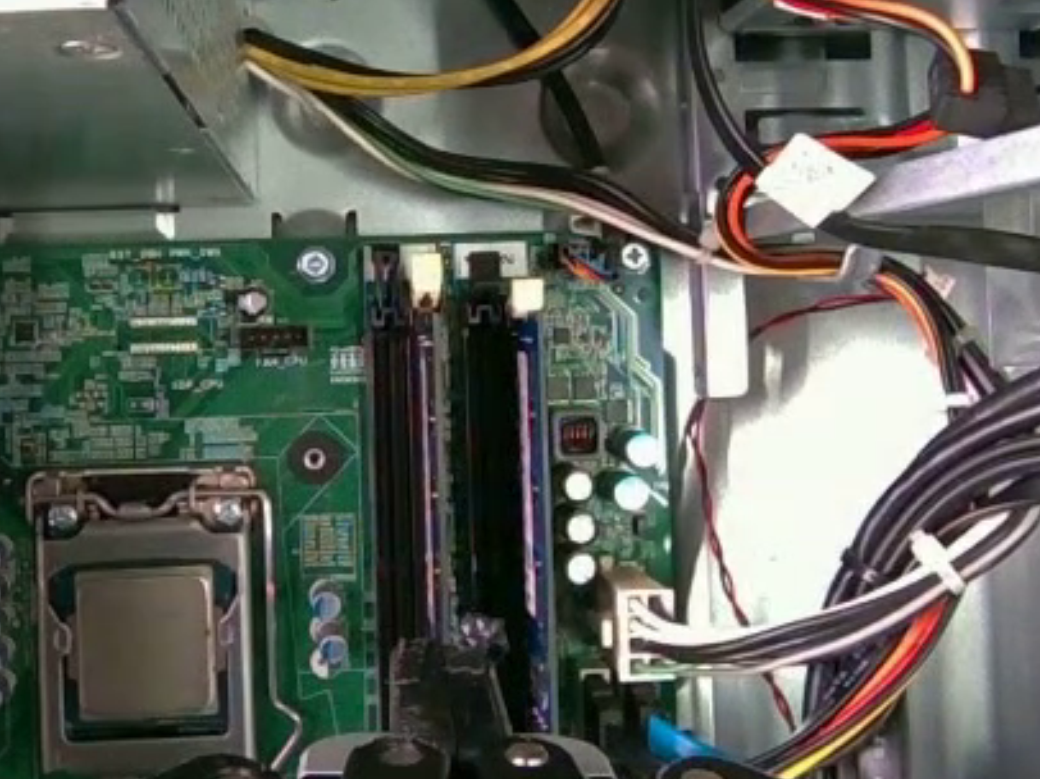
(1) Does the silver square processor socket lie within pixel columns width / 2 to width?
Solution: no
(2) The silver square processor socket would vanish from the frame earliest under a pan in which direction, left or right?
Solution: right
